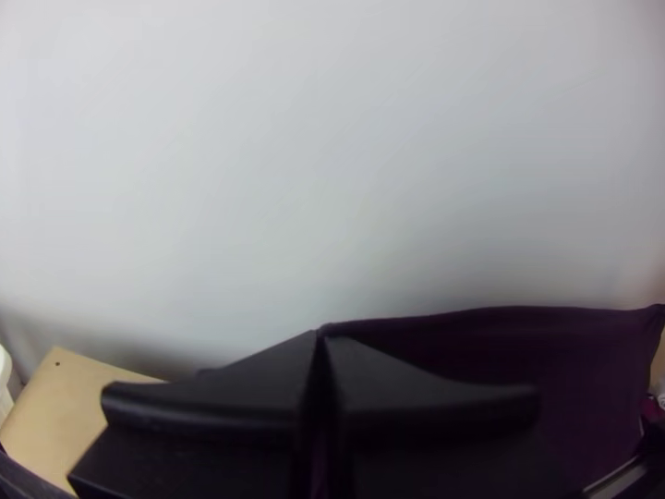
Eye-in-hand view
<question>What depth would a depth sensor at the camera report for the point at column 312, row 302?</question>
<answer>Approx. 41.8 centimeters</answer>
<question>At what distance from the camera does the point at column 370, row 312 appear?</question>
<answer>Approx. 43.2 centimeters</answer>
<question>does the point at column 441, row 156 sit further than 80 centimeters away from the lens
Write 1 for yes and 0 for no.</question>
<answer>0</answer>
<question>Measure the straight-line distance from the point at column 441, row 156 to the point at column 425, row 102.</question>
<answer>Approx. 6.7 centimeters</answer>
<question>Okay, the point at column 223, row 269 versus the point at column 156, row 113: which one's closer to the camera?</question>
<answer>The point at column 156, row 113</answer>
